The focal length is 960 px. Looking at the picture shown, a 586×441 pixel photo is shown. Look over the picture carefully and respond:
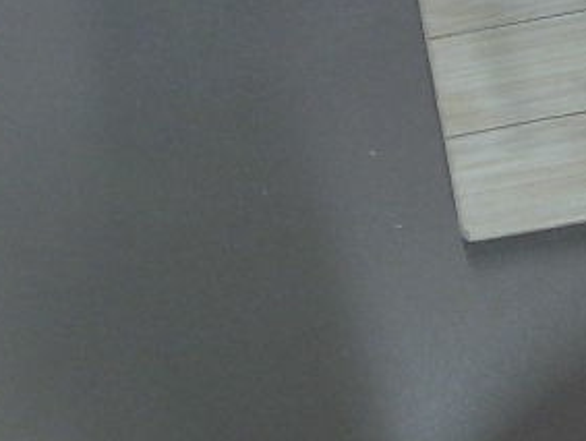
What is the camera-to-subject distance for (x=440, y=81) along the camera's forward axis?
29.2cm

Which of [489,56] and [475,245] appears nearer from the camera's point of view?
[489,56]

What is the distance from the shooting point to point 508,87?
28.9cm

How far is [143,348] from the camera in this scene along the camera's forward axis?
13.08 inches

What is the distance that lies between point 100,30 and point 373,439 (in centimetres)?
16.4

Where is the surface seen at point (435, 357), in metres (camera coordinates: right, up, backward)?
(0.048, -0.045, -0.320)

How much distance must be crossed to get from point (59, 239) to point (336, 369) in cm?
10.3

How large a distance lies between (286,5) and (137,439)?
0.510ft

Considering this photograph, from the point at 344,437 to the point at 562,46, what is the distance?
0.148 m

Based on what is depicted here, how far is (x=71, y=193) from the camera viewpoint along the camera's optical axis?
0.328 m

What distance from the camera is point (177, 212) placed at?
0.325 m

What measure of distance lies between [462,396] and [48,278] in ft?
0.475

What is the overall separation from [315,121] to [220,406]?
4.02 inches

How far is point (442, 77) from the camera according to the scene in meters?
0.292

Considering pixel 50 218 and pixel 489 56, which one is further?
pixel 50 218

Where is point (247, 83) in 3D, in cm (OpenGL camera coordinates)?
(-1.5, 4.5, -31.6)

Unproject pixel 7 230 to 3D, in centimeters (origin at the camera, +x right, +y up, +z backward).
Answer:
(-9.6, -0.3, -33.3)

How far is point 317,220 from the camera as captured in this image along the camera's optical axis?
319 millimetres

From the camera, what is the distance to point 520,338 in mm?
315

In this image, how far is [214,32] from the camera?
0.315 meters

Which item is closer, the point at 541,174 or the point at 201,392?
the point at 541,174
